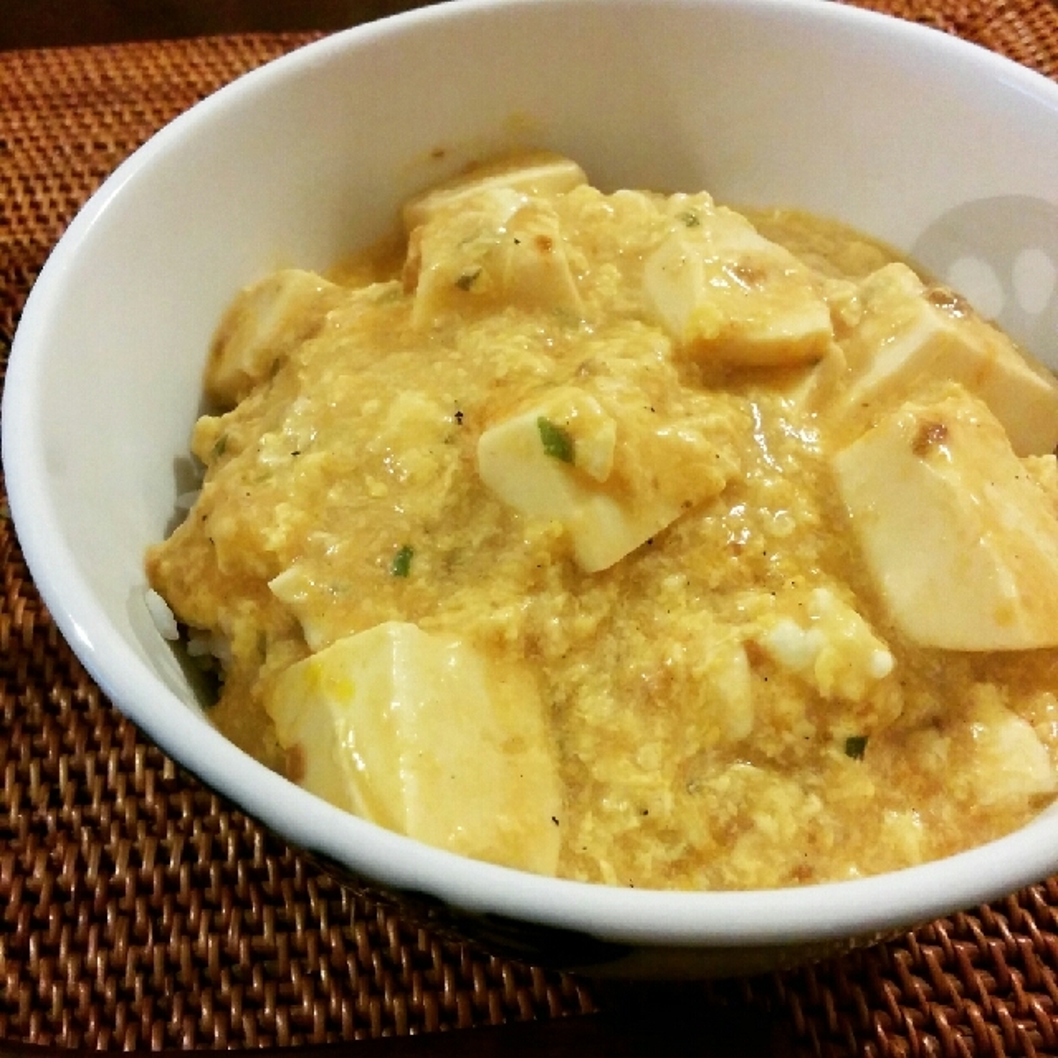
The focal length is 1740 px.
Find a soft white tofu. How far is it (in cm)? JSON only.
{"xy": [425, 744], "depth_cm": 19.4}
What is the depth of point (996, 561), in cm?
20.7
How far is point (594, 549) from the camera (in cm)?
21.4
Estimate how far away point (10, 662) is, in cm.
24.4
